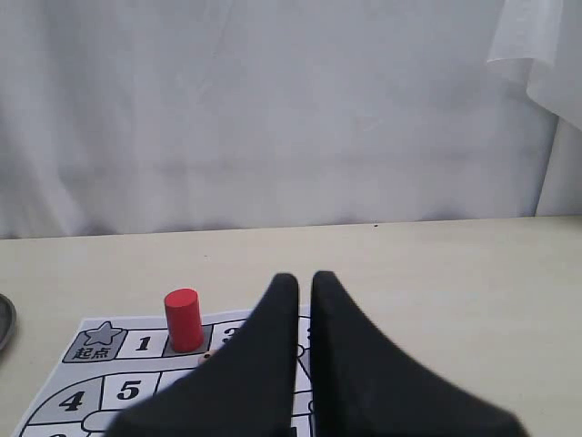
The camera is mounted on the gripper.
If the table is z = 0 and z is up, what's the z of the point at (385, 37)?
Its height is 29.1cm.
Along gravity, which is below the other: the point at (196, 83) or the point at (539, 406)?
It's the point at (539, 406).
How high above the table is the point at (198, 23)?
Its height is 31.7cm.
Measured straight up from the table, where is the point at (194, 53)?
Its height is 27.9cm.
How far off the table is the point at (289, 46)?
Its height is 28.4cm.
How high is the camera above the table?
The camera is at 30.5cm.
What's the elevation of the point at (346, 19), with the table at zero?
It's 31.7cm up.
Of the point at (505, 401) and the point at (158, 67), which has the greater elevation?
It's the point at (158, 67).
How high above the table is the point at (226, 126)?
Its height is 17.4cm.
